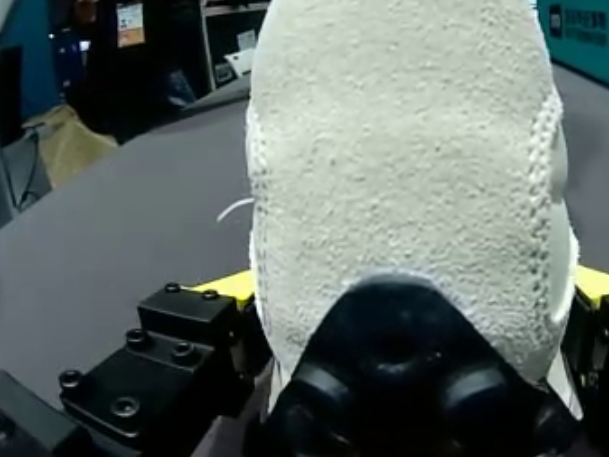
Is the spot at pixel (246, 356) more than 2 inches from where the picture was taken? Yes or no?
yes
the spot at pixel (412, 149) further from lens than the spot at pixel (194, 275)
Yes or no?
no
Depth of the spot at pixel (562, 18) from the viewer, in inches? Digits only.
16.2
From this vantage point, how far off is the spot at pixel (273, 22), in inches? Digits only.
2.9
